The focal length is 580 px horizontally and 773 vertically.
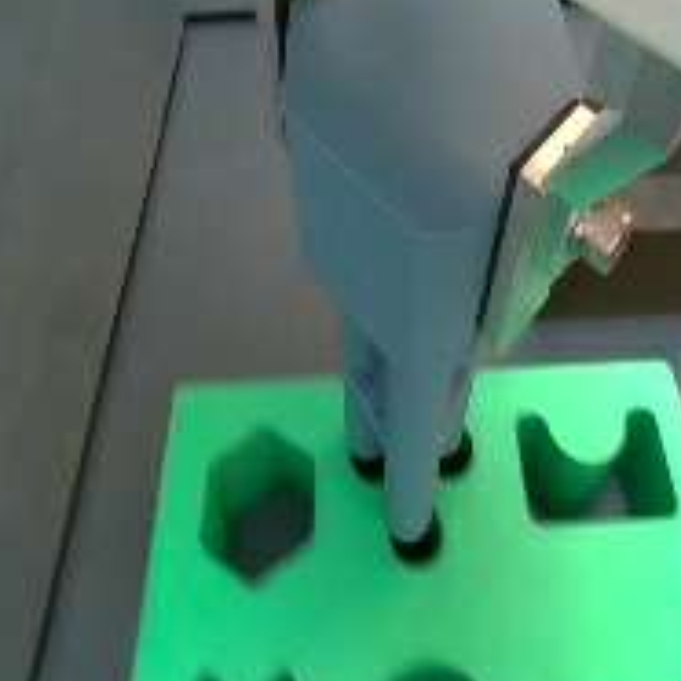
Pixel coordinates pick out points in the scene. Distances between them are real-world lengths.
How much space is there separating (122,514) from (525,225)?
253 mm

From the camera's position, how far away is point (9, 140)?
32.5 cm

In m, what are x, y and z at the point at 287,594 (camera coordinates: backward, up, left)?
(-0.226, -0.074, 0.020)

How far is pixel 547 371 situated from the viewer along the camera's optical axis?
25.8 centimetres

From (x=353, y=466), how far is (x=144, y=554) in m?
0.12

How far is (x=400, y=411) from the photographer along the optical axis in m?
0.17

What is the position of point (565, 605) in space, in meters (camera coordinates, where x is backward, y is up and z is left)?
(-0.216, -0.076, -0.086)

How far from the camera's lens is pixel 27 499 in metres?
0.28

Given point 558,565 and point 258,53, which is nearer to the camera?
point 558,565

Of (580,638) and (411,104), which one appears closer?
(411,104)

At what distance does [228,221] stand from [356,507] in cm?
19.5

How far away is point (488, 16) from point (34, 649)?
0.900 ft

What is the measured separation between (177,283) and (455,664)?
0.24 metres

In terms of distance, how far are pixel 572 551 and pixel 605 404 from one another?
0.05m

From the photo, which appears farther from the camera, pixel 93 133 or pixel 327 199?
pixel 93 133

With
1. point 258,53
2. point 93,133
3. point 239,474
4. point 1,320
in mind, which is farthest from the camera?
point 258,53

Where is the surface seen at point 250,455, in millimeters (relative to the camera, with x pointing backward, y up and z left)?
(-266, -40, 41)

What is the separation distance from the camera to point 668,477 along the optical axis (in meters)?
0.24

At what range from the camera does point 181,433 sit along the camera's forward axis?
0.852ft

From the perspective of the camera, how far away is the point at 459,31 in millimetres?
135

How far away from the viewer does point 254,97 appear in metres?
0.43

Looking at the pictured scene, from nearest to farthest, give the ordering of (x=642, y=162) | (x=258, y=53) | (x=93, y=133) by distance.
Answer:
(x=642, y=162), (x=93, y=133), (x=258, y=53)

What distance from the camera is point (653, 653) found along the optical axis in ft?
0.68
